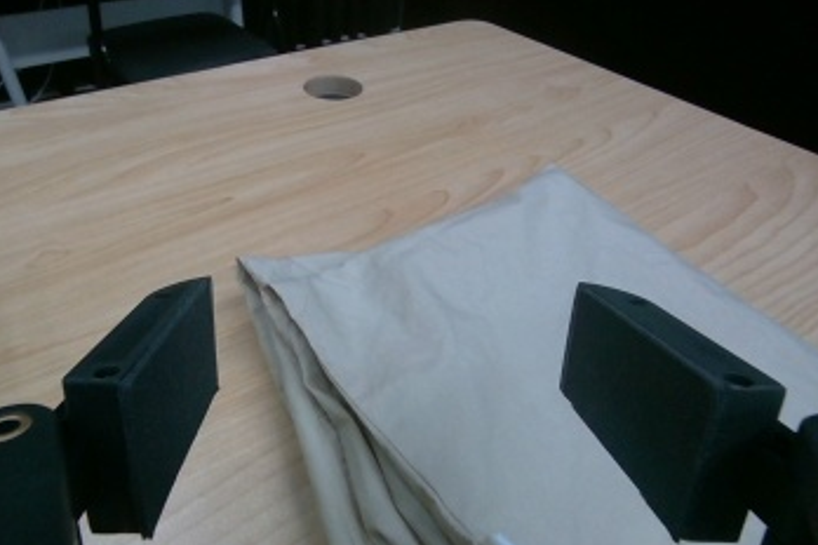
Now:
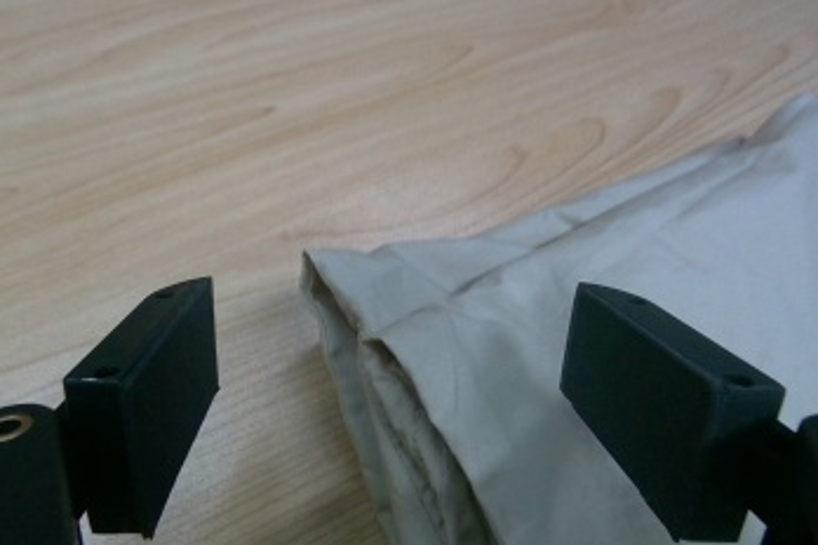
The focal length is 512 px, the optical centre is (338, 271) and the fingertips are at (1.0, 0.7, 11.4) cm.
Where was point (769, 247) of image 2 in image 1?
[499, 240]
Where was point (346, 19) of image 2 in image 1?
[282, 143]
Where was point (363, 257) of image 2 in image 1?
[270, 259]
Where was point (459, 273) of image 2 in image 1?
[323, 263]
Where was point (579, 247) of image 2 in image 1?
[387, 245]
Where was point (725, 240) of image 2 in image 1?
[471, 237]
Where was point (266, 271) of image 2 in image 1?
[223, 285]
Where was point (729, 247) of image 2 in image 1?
[473, 241]
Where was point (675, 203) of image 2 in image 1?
[447, 221]
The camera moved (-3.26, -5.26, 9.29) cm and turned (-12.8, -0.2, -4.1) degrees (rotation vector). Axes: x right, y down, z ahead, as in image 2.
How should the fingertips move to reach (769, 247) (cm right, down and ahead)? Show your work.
In image 1: (499, 240)
Lens distortion: small
Without the rotation = (499, 240) rotated by (12.8, 0.2, 4.1) degrees = (513, 134)
Disparity in x = 513 - 769 = -256 px
Pixels from centre = 513 - 338 = 175 px
Depth = (focal length * move right - pixels from centre * move ahead) / disparity = (512 * (-3.26) - 175 * 9.29) / (-256) = (-1669.12 - 1625.75) / (-256) = -3294.87 / (-256) = 12.9 cm
Right of the camera = (x - centre x) * depth / focal length = (769 - 338) * 12.9 / 512 = 10.9 cm
Down from the camera = (y - centre y) * depth / focal length = (247 - 271) * 12.9 / 512 = -0.6 cm
From the fingertips = (right, down, depth) - fingertips = (10.9, -0.6, 12.9) - (1.0, 0.7, 11.4) = (9.9, -1.3, 1.5) cm
If I closed now, would that point be between the fingertips? no
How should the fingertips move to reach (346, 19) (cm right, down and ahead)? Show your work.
In image 1: (282, 143)
Lens distortion: small
Without the rotation = (282, 143) rotated by (12.8, 0.2, 4.1) degrees = (293, 8)
Disparity in x = 293 - 346 = -53 px
Pixels from centre = 293 - 338 = -45 px
Depth = (focal length * move right - pixels from centre * move ahead) / disparity = (512 * (-3.26) - (-45) * 9.29) / (-53) = (-1669.12 - (-418.05)) / (-53) = -1251.07 / (-53) = 23.6 cm
Right of the camera = (x - centre x) * depth / focal length = (346 - 338) * 23.6 / 512 = 0.4 cm
Down from the camera = (y - centre y) * depth / focal length = (19 - 271) * 23.6 / 512 = -11.6 cm
From the fingertips = (right, down, depth) - fingertips = (0.4, -11.6, 23.6) - (1.0, 0.7, 11.4) = (-0.6, -12.3, 12.2) cm
If I closed now, would that point be between the fingertips? no
